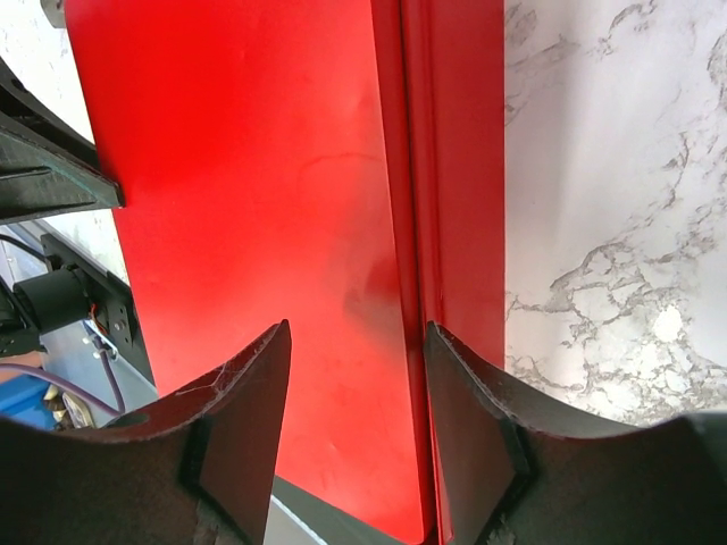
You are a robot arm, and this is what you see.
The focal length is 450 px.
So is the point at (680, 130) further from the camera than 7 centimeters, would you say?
Yes
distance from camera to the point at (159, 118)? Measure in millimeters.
196 millimeters
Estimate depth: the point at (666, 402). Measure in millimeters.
173 millimeters
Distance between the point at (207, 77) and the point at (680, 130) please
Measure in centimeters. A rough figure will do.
17 centimeters
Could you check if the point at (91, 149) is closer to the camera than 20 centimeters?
No
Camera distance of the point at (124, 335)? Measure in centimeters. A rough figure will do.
49 centimeters
